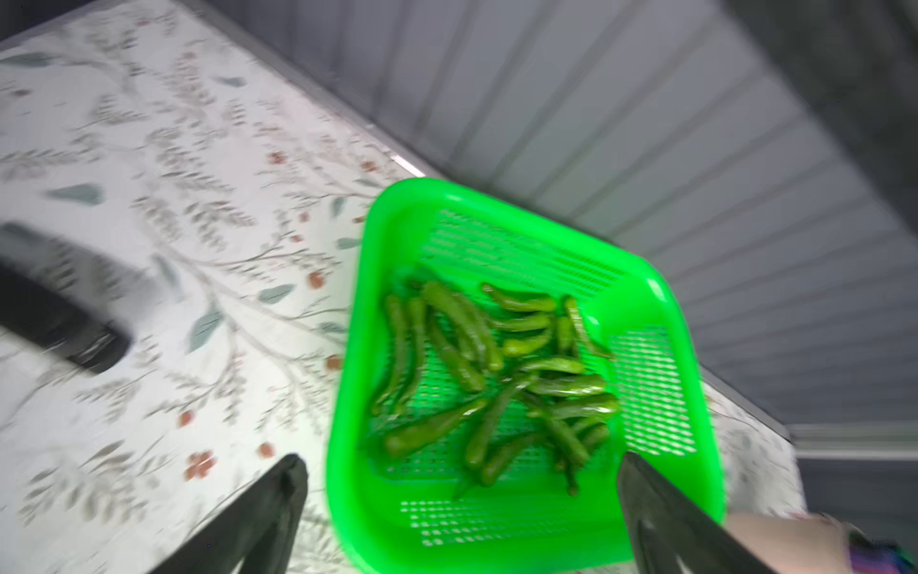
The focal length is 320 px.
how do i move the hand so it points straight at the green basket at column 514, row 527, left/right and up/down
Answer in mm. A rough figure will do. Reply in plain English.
Lining up the fingers on the green basket means moving them 42 mm to the right and 167 mm down.

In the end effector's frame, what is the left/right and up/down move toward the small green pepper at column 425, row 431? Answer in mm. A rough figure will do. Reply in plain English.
To line the gripper up with the small green pepper at column 425, row 431 in its own frame, it should move 27 mm to the left and 136 mm down.

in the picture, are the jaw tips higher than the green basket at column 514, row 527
Yes.

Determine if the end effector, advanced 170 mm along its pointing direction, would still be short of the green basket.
No

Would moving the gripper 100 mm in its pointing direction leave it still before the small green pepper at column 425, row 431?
Yes

